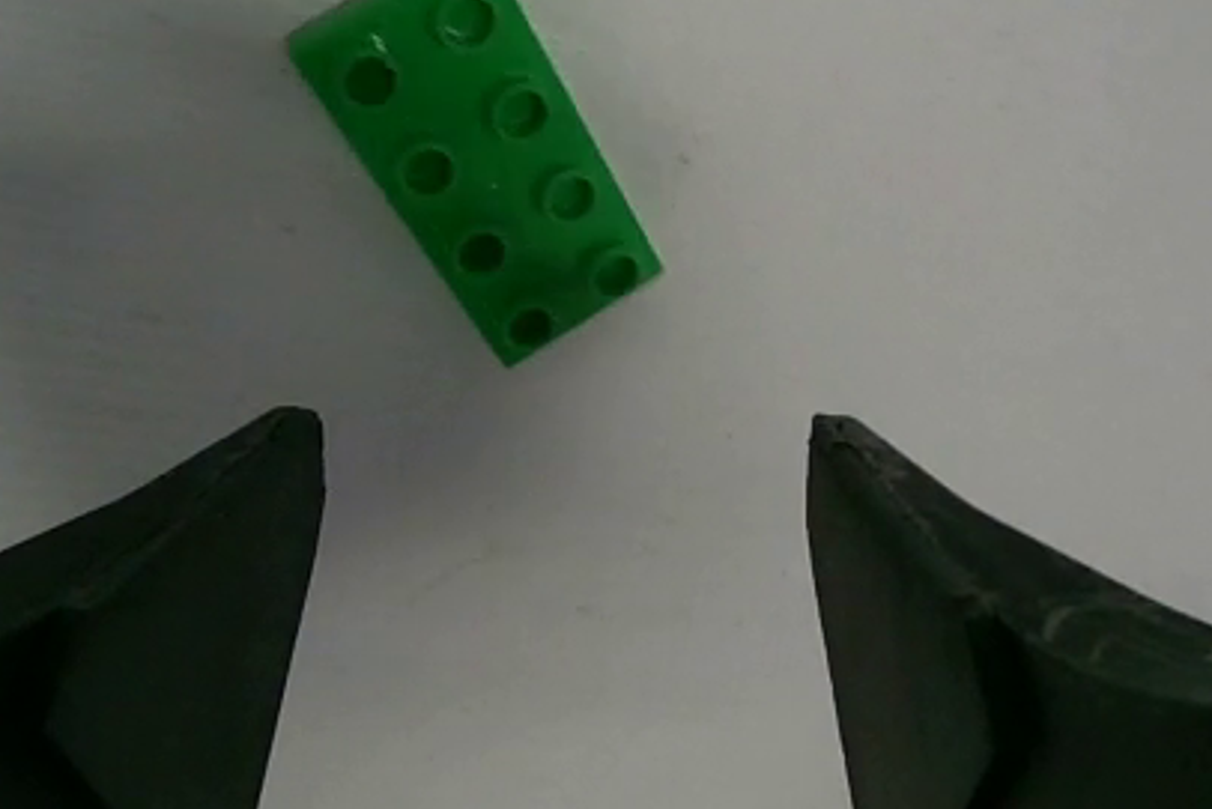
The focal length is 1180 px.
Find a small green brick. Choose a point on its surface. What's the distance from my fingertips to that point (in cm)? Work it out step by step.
Where the fingertips would meet: at (559, 439), depth ≈ 14.9 cm
Small green brick: at (428, 64), depth ≈ 16.7 cm
Ahead = object depth − fingertip depth = 16.7 − 14.9 = 1.8 cm
Right of the fingertips ≈ -1.9 cm
Down from the fingertips ≈ -5.1 cm
Straight-line distance = √(ahead² + right² + down²) = √(1.8² + (-1.9)² + (-5.1)²) = 5.7 cm
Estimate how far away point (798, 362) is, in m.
0.227
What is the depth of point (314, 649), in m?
0.223
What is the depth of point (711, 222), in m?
0.206
